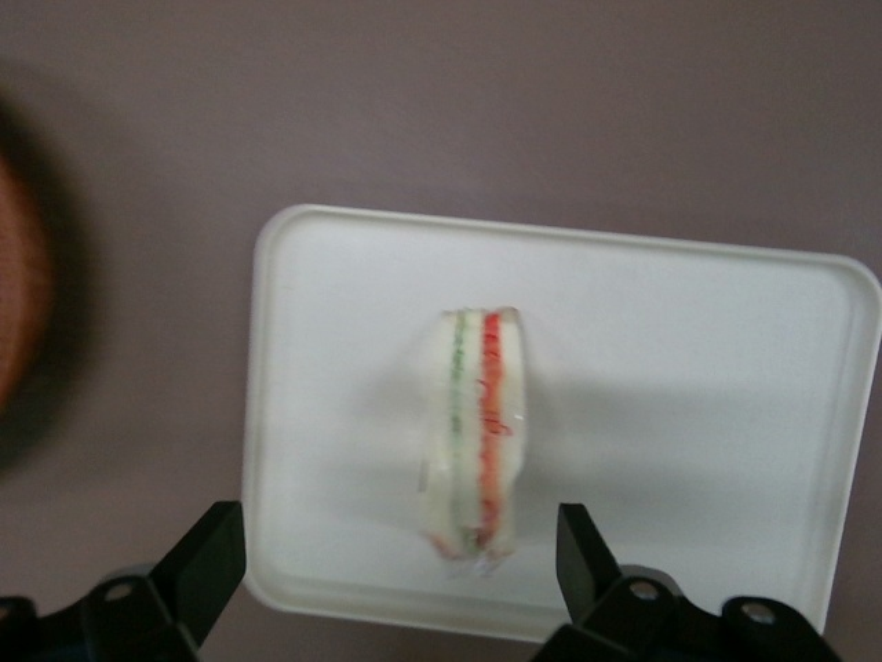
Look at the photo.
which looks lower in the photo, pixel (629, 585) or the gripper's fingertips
pixel (629, 585)
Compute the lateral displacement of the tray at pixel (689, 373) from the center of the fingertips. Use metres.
0.165 to the right
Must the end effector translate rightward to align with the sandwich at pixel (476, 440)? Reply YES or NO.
YES
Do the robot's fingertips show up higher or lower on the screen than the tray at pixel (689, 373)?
lower
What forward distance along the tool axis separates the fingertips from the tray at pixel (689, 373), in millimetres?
169
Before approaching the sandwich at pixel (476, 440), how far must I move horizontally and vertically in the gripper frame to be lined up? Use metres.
0.030 to the right, 0.023 down
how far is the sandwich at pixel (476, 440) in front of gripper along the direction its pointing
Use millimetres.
121
